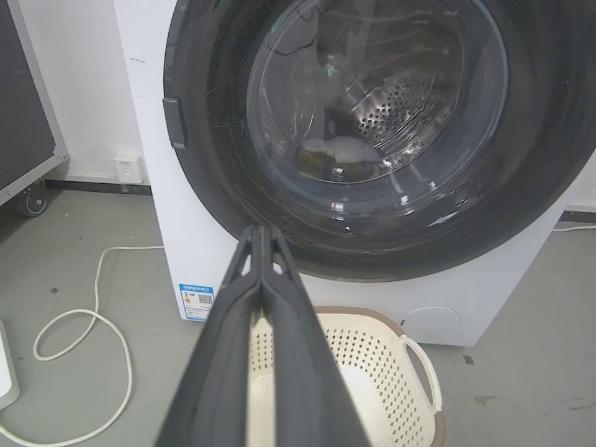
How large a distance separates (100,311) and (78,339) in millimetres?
77

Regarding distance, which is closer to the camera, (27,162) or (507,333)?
(507,333)

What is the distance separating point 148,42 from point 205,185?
7.31 inches

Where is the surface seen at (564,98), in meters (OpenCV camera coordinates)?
(0.278, -0.131, 0.331)

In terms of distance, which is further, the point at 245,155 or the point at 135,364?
the point at 135,364

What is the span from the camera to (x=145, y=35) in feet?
1.082

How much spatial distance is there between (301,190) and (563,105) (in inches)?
12.49

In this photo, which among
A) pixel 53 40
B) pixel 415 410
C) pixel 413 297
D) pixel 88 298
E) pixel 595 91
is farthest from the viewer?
pixel 53 40

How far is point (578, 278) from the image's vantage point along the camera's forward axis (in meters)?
0.872

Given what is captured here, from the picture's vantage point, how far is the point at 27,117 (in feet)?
2.716

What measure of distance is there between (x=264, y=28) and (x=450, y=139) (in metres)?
0.280

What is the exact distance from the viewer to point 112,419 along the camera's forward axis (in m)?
0.491

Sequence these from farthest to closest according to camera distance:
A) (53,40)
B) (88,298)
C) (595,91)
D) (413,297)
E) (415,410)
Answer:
(53,40) > (88,298) > (413,297) > (415,410) > (595,91)

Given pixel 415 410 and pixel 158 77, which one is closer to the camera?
pixel 158 77

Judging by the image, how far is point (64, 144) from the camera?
39.27 inches

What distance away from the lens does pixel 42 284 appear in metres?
0.723

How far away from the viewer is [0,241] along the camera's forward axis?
0.844 metres

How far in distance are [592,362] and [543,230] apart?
1.399 feet

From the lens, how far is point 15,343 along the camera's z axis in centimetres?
58.5

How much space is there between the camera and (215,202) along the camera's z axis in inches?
16.70

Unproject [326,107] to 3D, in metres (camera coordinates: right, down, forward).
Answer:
(0.037, -0.157, 0.412)

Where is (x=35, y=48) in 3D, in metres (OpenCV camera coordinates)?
(-0.814, -0.547, 0.821)

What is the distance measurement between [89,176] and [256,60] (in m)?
1.036
